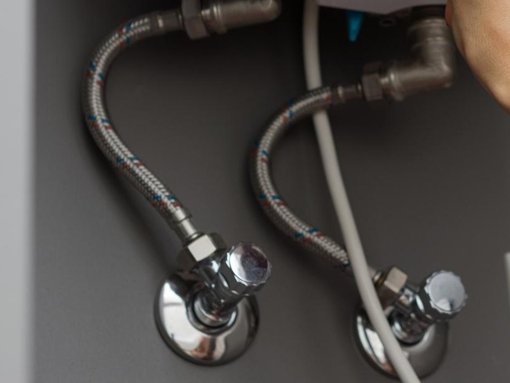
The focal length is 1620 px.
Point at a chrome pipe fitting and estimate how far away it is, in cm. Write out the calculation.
Position in the image: (212, 299)
Edges: (189, 360), (239, 243)
Span in pixels = √((239 − 189)² + (360 − 243)²) = 127 px
Actual span ≈ 7.1 cm
Distance from the camera = focal length × actual span / span in pixels = 1620 × 7.1 / 127 = 90.6 cm
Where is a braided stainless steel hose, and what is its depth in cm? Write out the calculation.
Position in the image: (114, 137)
Edges: (119, 29), (181, 241)
Span in pixels = √((181 − 119)² + (241 − 29)²) = 221 px
Actual span ≈ 12.1 cm
Distance from the camera = focal length × actual span / span in pixels = 1620 × 12.1 / 221 = 88.7 cm
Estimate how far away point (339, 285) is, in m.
0.977
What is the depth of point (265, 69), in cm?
101.6
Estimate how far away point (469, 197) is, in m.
1.065
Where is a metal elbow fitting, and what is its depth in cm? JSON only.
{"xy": [230, 8], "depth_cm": 93.5}
